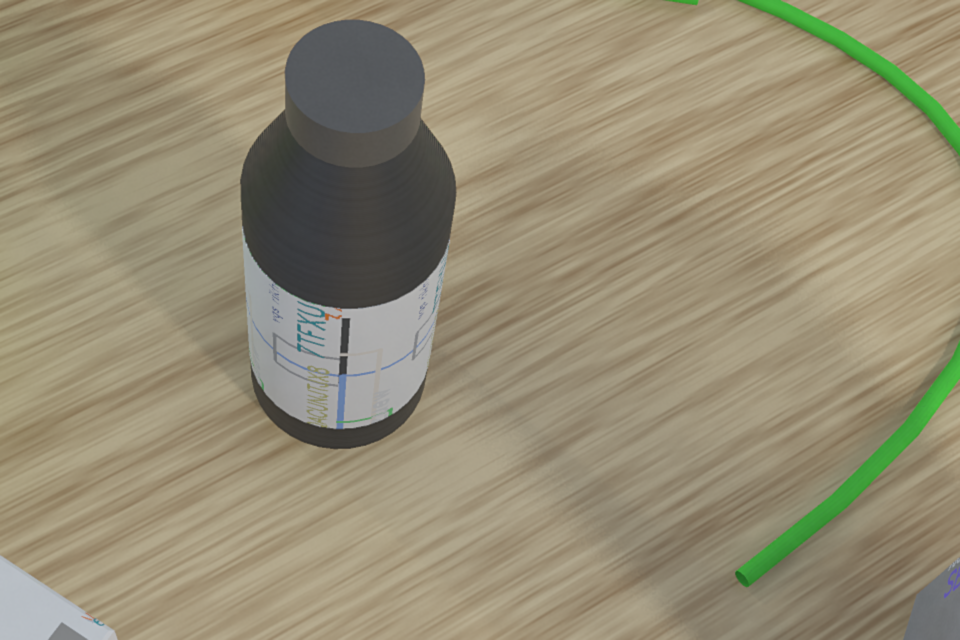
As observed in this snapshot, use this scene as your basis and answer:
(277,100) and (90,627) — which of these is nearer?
(90,627)

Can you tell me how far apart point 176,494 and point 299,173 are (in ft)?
0.422

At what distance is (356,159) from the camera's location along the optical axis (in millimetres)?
330

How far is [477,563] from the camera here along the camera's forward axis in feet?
1.411

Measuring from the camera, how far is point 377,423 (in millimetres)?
432

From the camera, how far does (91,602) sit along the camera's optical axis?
41.4 cm

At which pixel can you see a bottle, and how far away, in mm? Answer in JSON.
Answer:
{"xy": [345, 239], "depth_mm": 348}

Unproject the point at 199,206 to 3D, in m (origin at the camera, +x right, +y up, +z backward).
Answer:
(-0.087, 0.035, -0.475)

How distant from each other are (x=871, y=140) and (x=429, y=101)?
5.84 inches

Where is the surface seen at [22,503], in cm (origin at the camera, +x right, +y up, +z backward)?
(-12.6, -5.1, -42.4)

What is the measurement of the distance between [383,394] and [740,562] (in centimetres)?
11.4

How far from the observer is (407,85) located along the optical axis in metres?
0.329

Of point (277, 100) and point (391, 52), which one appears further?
point (277, 100)

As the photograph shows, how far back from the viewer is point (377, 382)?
0.407 meters

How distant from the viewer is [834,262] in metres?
0.490

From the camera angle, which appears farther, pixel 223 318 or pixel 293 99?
pixel 223 318

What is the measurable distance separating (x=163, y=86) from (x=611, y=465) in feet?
0.619

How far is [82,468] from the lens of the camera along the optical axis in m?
0.431
